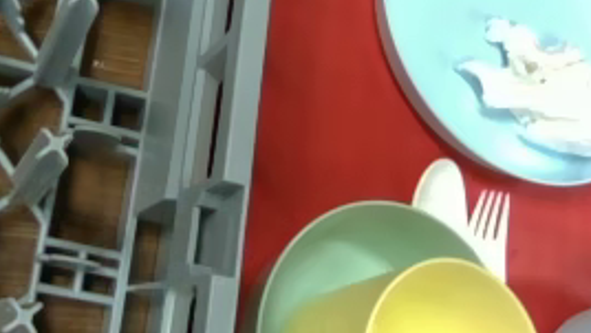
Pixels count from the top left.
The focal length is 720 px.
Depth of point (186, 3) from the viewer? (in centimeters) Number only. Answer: 29.0
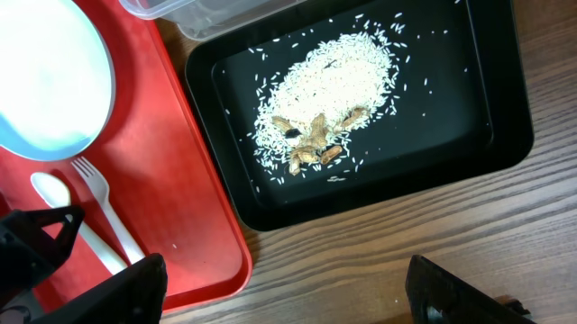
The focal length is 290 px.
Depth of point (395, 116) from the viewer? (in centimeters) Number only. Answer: 28.6
